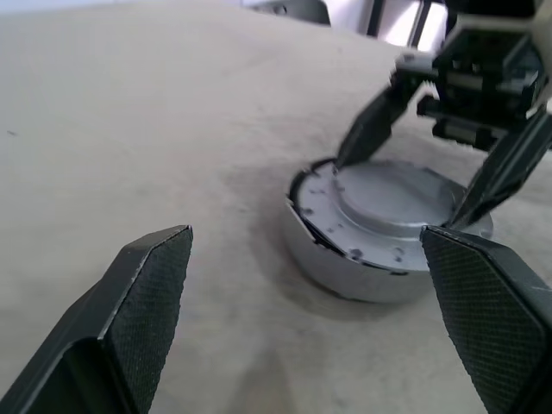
- Quick one: how much further out is pixel x=438, y=116 than pixel x=263, y=343?
(A) 5.7 cm (B) 3.0 cm (C) 10.9 cm
- (A)
- I'd like to know the distance between pixel x=388, y=180 and pixel x=126, y=298.
(A) 33.0 cm (B) 15.3 cm
- (B)
- Distance from pixel x=438, y=116 to pixel x=242, y=392?
(A) 32.6 cm (B) 18.3 cm
- (B)
